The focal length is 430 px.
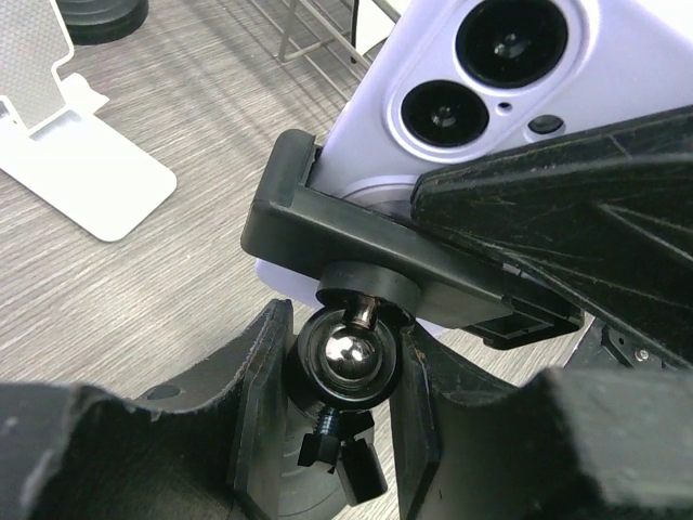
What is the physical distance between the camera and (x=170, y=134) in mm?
311

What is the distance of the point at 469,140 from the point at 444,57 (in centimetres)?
1.8

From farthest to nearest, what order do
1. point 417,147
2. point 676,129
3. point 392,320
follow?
1. point 392,320
2. point 417,147
3. point 676,129

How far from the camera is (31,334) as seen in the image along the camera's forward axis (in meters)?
0.233

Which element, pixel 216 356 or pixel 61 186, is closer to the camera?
pixel 216 356

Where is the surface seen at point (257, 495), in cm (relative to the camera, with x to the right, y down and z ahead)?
(-1.9, 4.8, 8.7)

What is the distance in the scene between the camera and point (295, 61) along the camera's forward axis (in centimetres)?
38.5

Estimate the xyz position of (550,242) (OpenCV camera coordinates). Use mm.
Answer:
(42, -4, 88)

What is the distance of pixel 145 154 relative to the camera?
290 mm

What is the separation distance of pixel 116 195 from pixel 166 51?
14.3 centimetres

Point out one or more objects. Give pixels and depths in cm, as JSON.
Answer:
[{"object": "lavender phone", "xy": [466, 88], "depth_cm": 7.3}]

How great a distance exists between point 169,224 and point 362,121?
234mm

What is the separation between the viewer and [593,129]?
0.073 m

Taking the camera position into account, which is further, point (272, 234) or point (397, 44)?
point (272, 234)

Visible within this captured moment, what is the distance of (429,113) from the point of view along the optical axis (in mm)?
81

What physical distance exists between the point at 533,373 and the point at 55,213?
361mm

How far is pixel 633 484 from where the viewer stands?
0.030 metres

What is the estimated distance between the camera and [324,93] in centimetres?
38.1
